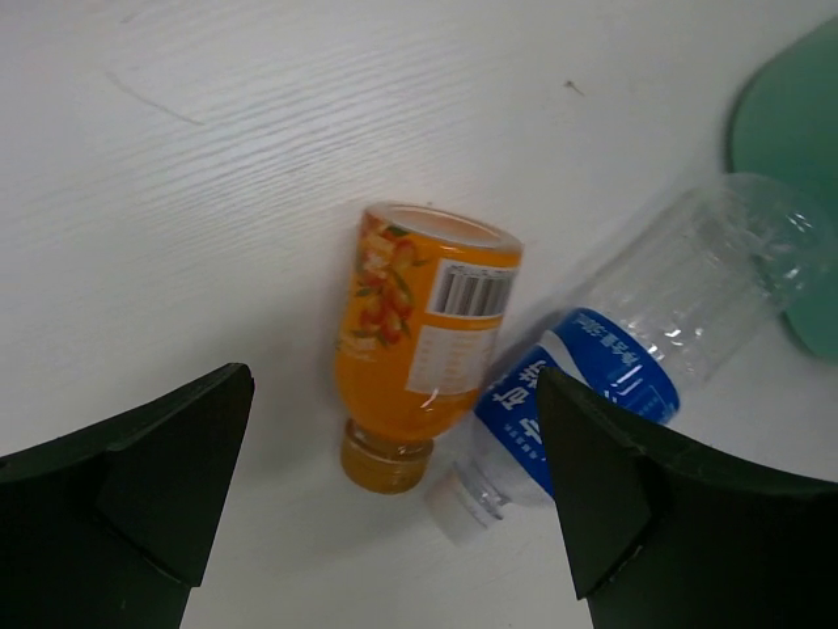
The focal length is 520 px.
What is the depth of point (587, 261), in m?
0.256
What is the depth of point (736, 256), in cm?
23.6
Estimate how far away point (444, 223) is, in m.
0.196
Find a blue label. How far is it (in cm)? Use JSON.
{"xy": [595, 350], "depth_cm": 21.3}
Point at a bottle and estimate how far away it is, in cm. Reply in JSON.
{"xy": [737, 249], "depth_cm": 23.6}
